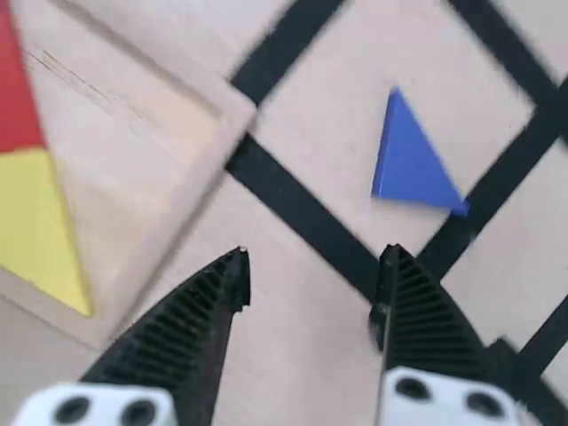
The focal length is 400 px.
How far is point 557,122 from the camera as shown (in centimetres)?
20.2

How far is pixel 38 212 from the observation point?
0.547 ft

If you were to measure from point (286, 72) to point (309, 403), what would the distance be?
6.10 inches

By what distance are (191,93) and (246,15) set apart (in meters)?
0.04

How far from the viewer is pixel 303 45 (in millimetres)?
180

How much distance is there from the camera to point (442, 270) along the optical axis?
199mm

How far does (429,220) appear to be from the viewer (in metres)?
0.20

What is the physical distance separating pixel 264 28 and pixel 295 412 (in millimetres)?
177

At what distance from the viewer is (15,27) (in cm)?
16.2

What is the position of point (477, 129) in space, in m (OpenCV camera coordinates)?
(0.096, -0.038, 0.196)

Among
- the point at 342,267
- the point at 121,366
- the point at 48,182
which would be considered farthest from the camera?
the point at 342,267

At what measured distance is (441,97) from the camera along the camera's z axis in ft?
0.63

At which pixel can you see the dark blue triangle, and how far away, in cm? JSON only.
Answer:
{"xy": [410, 165], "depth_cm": 18.3}

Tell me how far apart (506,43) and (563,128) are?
5.2 cm

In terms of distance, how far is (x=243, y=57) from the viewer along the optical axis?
177mm

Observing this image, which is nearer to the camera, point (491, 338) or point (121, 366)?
point (121, 366)

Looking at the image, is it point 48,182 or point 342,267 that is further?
point 342,267

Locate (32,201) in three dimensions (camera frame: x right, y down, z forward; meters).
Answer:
(-0.101, -0.003, 0.166)
